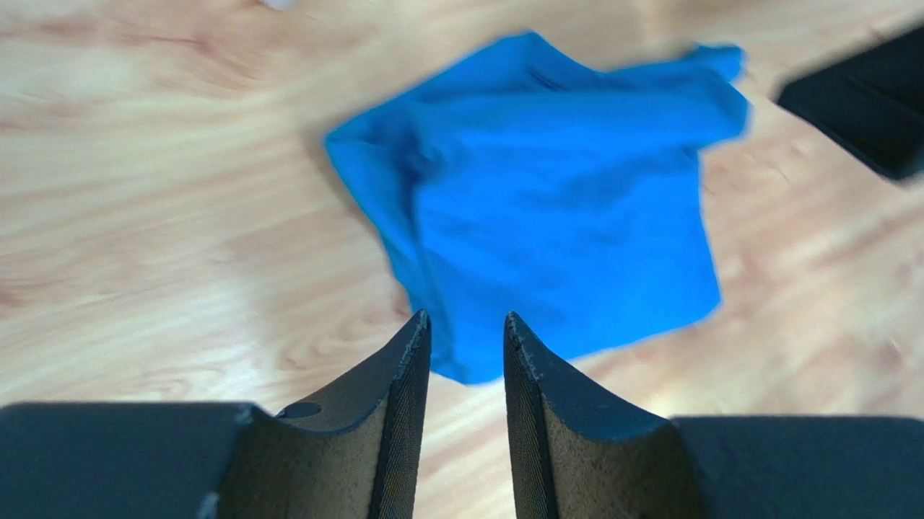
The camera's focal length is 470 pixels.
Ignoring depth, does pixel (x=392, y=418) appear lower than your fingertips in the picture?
yes
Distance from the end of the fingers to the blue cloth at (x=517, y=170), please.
15.4 cm
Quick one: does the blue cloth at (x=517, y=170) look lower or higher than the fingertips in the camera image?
higher
